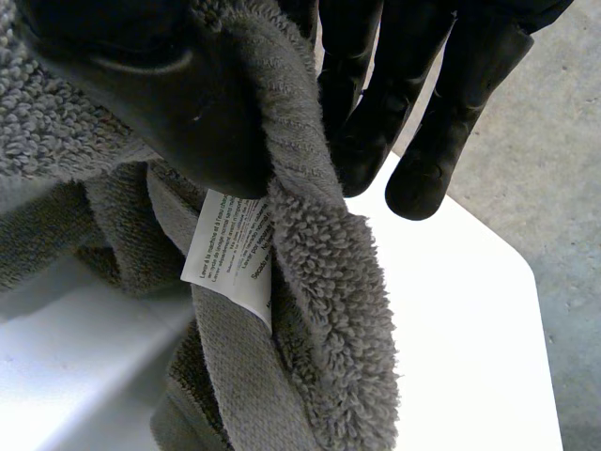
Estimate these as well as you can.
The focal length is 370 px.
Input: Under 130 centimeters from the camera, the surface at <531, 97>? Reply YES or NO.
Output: YES
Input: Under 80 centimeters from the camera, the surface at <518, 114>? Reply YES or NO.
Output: YES
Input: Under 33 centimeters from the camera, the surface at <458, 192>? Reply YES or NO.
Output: NO
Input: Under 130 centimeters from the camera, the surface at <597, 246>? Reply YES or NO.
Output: YES
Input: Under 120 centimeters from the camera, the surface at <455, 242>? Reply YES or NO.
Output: YES
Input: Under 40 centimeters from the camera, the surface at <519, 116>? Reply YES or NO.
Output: NO
